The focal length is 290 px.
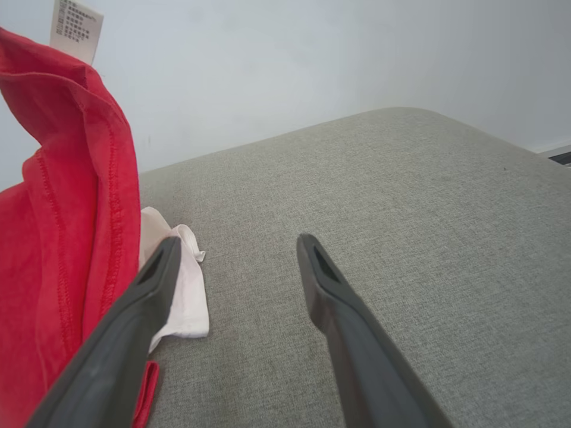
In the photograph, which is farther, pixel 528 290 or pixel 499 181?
pixel 499 181

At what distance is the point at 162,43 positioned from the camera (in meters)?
0.479

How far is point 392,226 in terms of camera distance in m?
0.237

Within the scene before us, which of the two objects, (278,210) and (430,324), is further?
(278,210)

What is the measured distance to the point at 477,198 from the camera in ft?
0.834

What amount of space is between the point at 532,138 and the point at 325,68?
1.678 ft

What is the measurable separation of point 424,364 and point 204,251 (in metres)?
0.171

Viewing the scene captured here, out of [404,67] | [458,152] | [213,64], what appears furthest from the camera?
[404,67]

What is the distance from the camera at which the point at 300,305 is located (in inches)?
7.45

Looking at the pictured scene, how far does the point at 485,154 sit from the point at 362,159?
116 mm

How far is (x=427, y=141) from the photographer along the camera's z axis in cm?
35.0

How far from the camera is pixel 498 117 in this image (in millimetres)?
665

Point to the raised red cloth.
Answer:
(47,248)

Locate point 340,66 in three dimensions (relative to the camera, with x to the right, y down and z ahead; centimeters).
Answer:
(9.9, -26.8, 56.3)

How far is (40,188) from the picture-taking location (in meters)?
0.145

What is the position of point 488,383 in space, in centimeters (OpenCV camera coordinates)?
(10.1, 8.4, 14.6)

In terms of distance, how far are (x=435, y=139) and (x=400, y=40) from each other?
0.307 meters

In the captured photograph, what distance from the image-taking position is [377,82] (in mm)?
592
